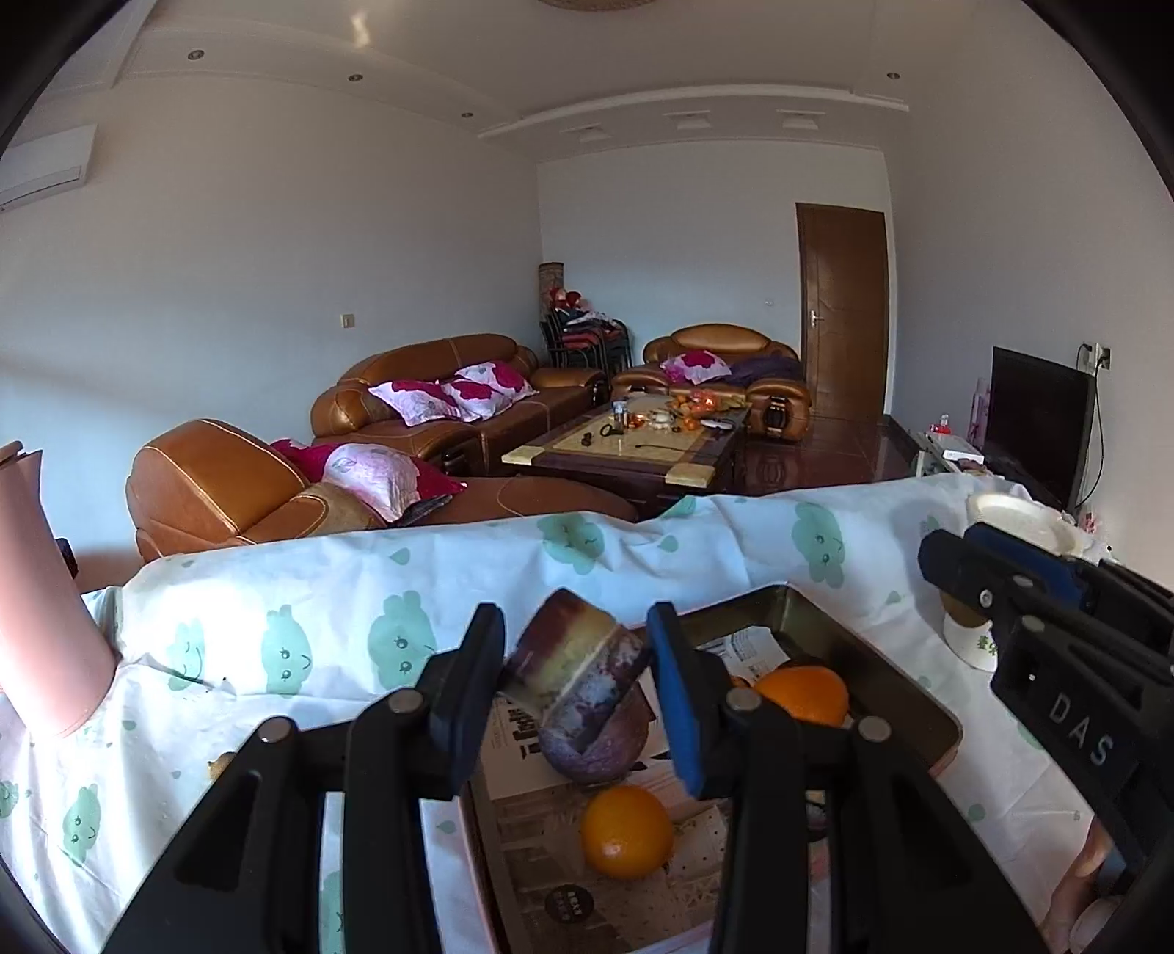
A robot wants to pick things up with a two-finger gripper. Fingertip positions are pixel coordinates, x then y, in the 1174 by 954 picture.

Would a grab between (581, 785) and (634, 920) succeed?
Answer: Yes

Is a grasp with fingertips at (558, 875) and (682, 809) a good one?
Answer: Yes

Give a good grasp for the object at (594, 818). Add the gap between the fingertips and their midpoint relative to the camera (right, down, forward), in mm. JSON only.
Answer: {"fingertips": [[554, 839], [697, 844]], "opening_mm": 59, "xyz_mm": [21, 139, 143]}

